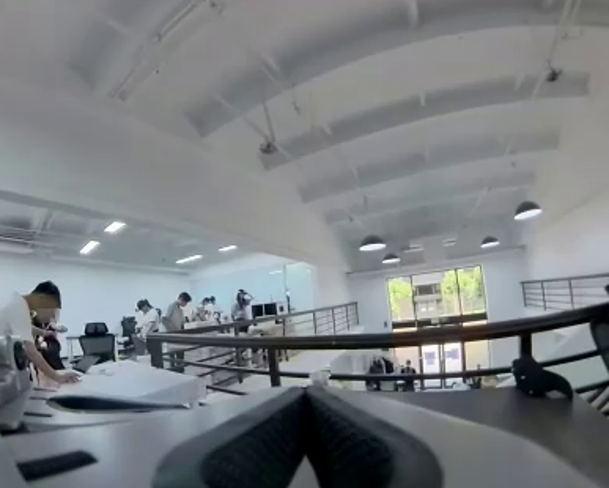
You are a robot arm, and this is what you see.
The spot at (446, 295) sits 628.3 centimeters from the camera.
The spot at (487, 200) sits 531.9 centimeters from the camera.
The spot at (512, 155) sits 371.1 centimeters from the camera.
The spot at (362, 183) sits 500.5 centimeters from the camera.
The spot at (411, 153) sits 436.8 centimeters from the camera.
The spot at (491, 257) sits 585.8 centimeters from the camera.
